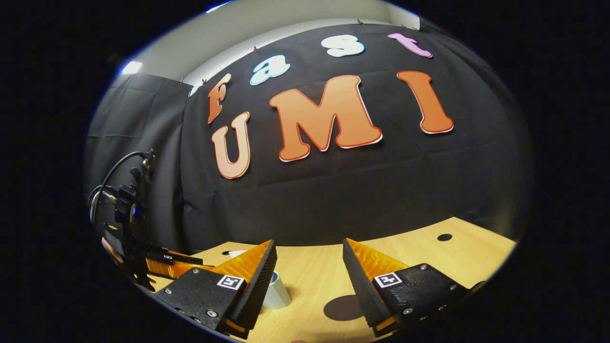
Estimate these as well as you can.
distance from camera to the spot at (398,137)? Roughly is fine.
0.46 m
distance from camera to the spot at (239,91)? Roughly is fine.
0.69 m
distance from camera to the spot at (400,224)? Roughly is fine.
0.50 m
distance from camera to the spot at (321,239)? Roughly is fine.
0.61 m
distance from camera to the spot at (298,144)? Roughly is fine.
0.60 m
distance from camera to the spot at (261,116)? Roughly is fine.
0.65 m
